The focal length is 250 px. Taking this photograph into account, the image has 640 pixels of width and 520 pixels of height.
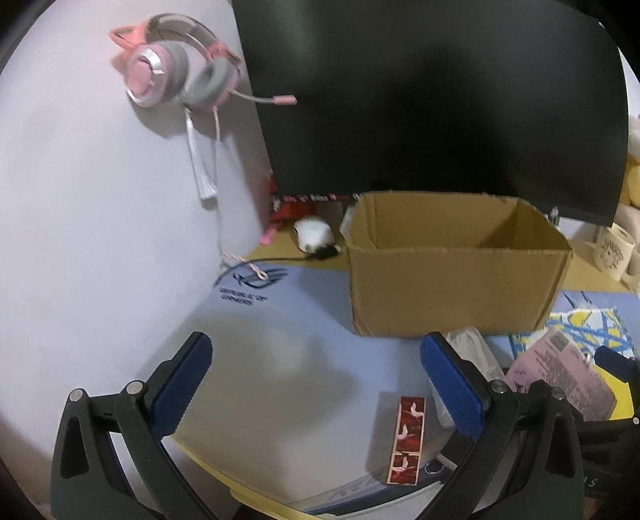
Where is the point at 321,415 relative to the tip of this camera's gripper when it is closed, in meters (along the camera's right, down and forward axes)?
(0.004, 0.095, 0.052)

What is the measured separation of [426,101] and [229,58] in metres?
0.33

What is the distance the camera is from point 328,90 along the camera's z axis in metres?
0.26

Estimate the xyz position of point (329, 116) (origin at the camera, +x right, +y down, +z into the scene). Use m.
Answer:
(0.016, -0.189, 0.278)

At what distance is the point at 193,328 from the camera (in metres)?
0.29

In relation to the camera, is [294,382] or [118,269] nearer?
[294,382]

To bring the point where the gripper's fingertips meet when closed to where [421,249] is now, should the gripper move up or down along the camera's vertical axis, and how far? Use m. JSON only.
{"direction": "up", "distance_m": 0.045}

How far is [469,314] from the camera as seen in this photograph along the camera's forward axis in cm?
19.0

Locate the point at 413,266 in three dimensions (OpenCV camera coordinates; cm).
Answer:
(7.5, 0.3, 18.1)

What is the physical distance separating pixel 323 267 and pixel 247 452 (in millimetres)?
273

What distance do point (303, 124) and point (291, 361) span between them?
29.3 cm

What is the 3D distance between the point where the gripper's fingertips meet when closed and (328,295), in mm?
187

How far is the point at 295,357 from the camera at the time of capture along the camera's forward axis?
0.791ft

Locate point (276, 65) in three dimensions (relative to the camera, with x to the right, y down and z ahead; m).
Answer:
(-0.053, -0.261, 0.246)

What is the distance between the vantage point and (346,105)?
0.862 feet

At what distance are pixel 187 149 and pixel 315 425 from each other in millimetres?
410

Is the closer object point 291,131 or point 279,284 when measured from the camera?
point 291,131

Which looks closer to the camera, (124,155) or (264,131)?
(124,155)

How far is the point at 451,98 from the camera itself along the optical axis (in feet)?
0.69

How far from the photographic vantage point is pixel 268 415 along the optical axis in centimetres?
18.8

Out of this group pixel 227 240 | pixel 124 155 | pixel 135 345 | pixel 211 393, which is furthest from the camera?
pixel 227 240

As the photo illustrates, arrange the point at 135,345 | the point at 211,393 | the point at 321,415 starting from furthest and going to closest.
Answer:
the point at 135,345 > the point at 211,393 > the point at 321,415

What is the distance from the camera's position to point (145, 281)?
0.29 metres

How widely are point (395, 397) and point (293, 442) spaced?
0.10 metres

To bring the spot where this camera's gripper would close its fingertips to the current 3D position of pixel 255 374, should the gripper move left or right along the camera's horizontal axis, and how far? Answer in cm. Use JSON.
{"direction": "left", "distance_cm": 6.2}

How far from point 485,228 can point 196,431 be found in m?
0.42

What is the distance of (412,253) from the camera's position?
176mm
